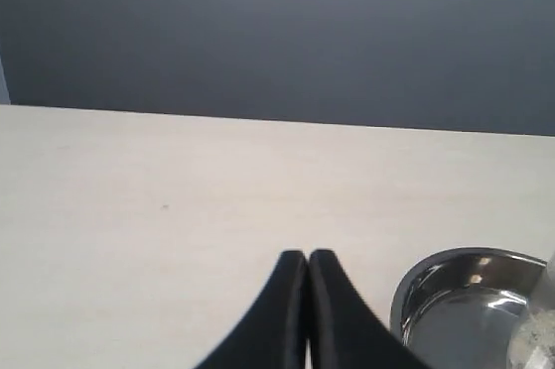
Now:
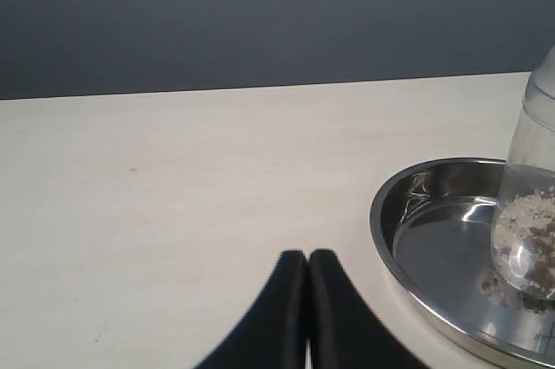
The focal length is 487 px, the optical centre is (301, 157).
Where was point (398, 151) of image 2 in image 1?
[429, 218]
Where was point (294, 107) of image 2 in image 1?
[331, 151]
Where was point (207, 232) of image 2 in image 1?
[231, 290]
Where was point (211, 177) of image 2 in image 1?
[242, 225]
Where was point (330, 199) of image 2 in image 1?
[354, 268]
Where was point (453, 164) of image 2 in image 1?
[482, 253]
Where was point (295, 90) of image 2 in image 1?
[335, 130]
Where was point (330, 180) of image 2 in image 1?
[357, 244]
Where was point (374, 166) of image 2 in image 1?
[403, 233]
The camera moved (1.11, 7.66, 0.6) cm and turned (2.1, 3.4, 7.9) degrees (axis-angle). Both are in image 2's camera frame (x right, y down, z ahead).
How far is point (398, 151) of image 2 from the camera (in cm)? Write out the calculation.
In image 1: (429, 218)
Lens distortion: small
With the camera's turn undone = (429, 218) rotated by (-2.1, -3.4, -7.9) degrees = (407, 219)
Shift in y = 219 - 151 = 68 px
Pixels from centre = 219 - 157 = 62 px
Depth = (focal length × move down - pixels from centre × move ahead) / shift = (487 × 7.66 - 62 × 0.6) / 68 = (3730.42 - 37.2) / 68 = 3693.22 / 68 = 54.3 cm
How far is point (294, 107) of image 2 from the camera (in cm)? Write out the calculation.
In image 1: (331, 151)
Lens distortion: small
With the camera's turn undone = (331, 151) rotated by (-2.1, -3.4, -7.9) degrees = (302, 167)
Shift in y = 167 - 107 = 60 px
Pixels from centre = 167 - 157 = 10 px
Depth = (focal length × move down - pixels from centre × move ahead) / shift = (487 × 7.66 - 10 × 0.6) / 60 = (3730.42 - 6) / 60 = 3724.42 / 60 = 62.1 cm
